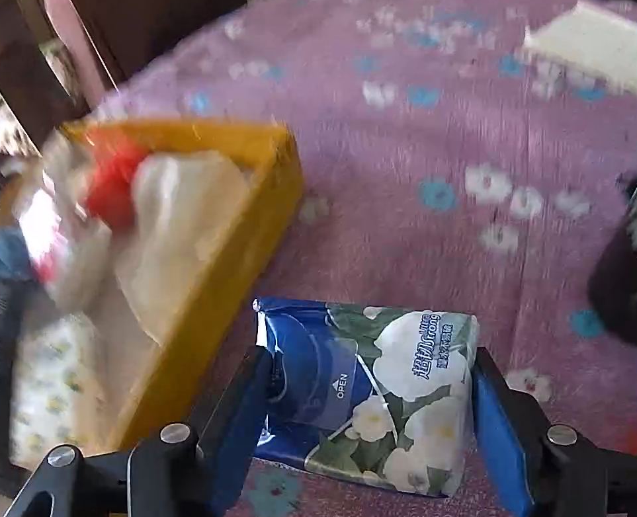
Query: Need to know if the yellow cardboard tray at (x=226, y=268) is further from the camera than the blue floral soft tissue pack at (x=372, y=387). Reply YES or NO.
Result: YES
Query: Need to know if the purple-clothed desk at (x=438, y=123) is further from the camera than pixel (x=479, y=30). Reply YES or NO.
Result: NO
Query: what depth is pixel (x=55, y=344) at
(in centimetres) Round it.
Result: It's about 17 centimetres away.
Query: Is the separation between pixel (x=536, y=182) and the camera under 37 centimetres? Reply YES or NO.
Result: YES
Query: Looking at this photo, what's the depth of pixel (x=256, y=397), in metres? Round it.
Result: Close to 0.10 metres.
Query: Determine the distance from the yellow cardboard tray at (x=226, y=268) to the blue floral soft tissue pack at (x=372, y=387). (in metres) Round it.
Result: That's roughly 0.10 metres.
